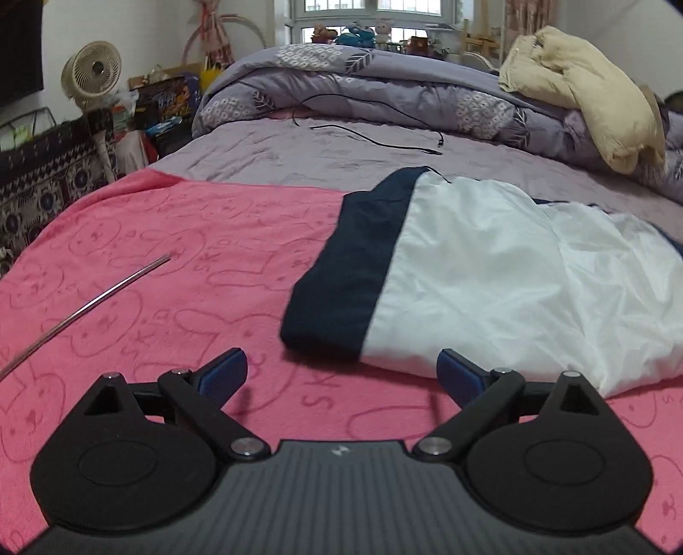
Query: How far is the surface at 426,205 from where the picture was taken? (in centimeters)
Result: 25.7 cm
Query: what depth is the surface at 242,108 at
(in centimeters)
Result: 78.7 cm
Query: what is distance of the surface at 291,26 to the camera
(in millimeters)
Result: 2168 mm
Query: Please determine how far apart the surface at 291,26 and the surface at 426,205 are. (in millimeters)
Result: 2948 mm
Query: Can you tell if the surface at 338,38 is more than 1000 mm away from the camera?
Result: yes
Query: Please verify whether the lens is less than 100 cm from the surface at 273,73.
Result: yes
